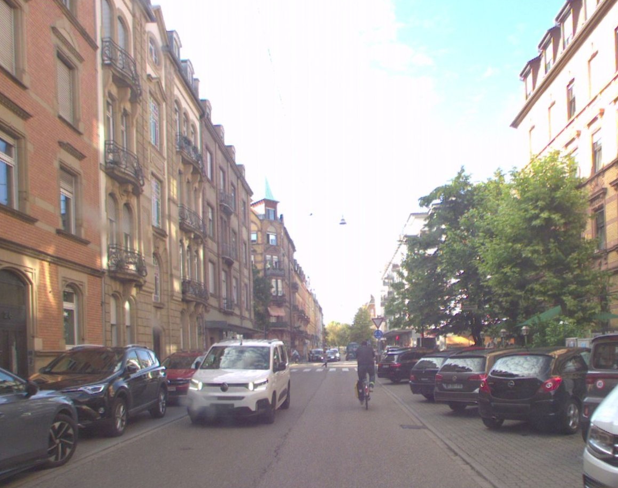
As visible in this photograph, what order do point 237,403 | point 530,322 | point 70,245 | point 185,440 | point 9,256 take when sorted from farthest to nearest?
point 530,322, point 70,245, point 9,256, point 237,403, point 185,440

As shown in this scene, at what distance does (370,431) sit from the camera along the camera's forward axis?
30.9ft

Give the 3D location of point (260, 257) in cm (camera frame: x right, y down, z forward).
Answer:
(-632, 207, 6936)

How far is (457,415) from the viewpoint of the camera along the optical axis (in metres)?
11.2

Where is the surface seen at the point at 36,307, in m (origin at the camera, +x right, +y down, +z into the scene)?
(-7.14, 1.69, 13.92)

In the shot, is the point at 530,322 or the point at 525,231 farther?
the point at 530,322

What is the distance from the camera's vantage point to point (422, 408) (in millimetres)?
12827

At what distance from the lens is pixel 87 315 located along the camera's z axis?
16625 millimetres

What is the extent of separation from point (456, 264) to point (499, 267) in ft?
17.1

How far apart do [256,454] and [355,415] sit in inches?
189

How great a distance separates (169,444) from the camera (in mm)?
8122

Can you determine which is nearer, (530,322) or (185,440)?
(185,440)

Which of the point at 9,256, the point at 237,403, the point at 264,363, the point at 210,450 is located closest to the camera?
the point at 210,450

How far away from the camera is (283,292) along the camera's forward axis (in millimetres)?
69266

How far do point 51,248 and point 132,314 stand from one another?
19.8ft

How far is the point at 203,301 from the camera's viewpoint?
28022 mm

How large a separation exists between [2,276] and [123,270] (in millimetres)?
6312

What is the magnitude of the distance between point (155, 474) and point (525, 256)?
1847 centimetres

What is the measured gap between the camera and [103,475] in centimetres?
608

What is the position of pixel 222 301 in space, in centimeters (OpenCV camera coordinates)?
(-566, 379, 3443)

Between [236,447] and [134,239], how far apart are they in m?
14.7

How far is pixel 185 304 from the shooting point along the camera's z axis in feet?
87.1

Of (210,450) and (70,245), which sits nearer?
(210,450)
